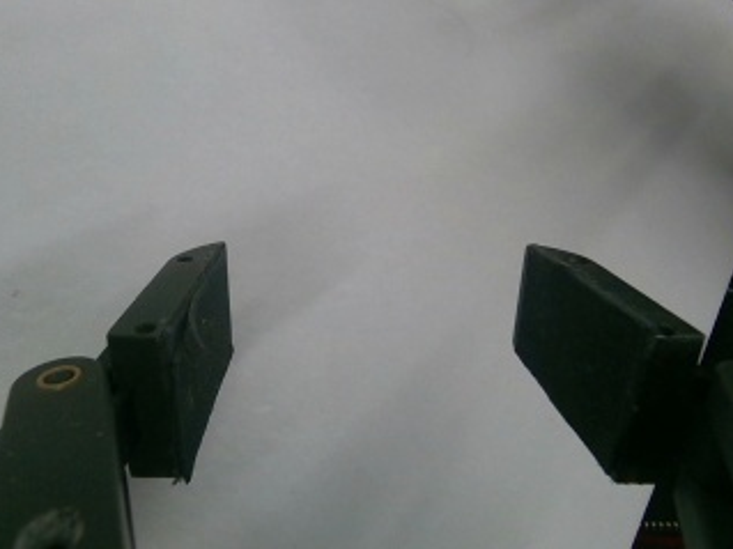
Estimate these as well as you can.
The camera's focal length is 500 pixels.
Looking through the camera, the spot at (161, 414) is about 67 mm away.
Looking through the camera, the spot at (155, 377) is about 65 mm away.
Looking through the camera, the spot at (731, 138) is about 358 mm away.
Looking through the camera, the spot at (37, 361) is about 110 mm away.
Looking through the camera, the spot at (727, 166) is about 340 mm away.
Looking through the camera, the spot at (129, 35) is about 150 mm away.
